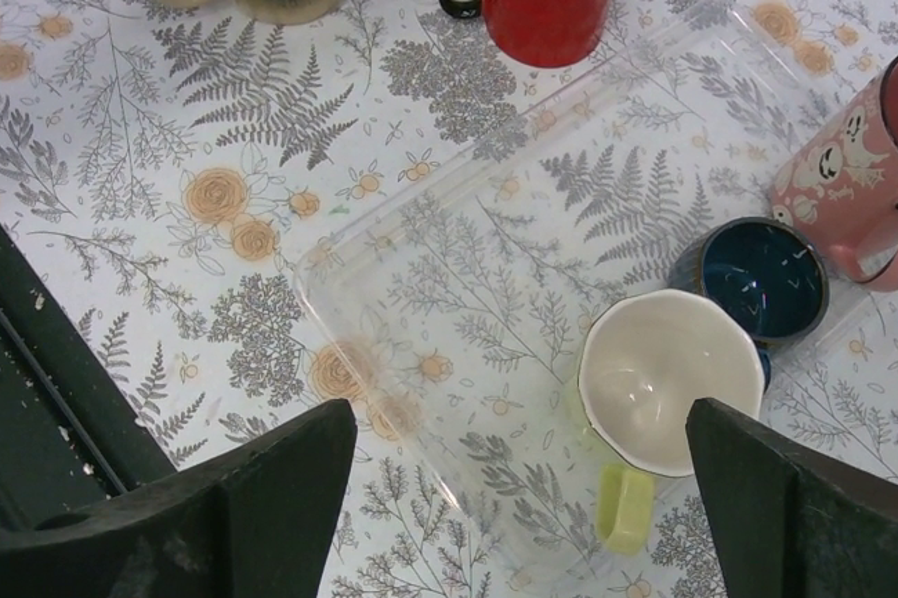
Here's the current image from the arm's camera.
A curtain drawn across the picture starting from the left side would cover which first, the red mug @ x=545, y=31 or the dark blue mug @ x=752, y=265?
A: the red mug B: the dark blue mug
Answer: A
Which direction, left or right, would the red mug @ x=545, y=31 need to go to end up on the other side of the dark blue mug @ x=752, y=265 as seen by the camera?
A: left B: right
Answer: B
